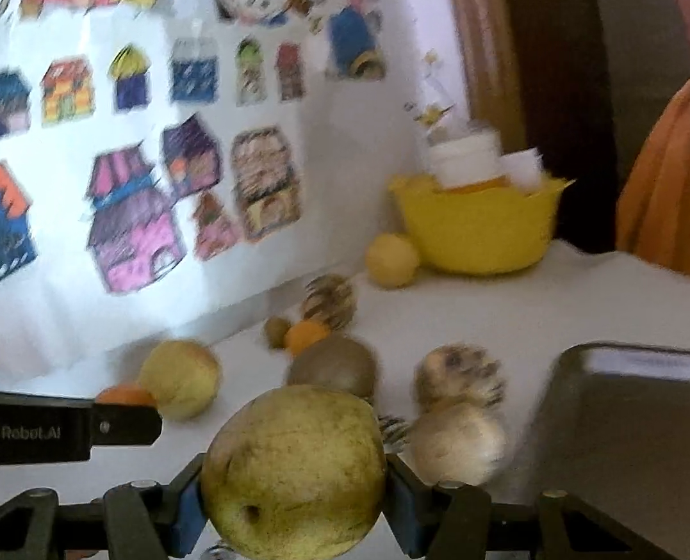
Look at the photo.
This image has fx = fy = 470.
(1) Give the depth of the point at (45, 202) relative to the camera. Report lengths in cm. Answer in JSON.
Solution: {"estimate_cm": 29.0}
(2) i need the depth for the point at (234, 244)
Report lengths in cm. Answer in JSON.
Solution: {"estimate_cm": 41.8}
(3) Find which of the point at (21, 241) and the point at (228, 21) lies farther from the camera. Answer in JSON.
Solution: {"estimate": "point at (228, 21)"}
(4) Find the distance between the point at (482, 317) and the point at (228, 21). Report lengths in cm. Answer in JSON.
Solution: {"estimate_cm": 35.6}
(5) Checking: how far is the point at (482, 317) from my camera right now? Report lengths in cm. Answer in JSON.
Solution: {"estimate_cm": 42.0}
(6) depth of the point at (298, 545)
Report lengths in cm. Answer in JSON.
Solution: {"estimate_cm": 9.7}
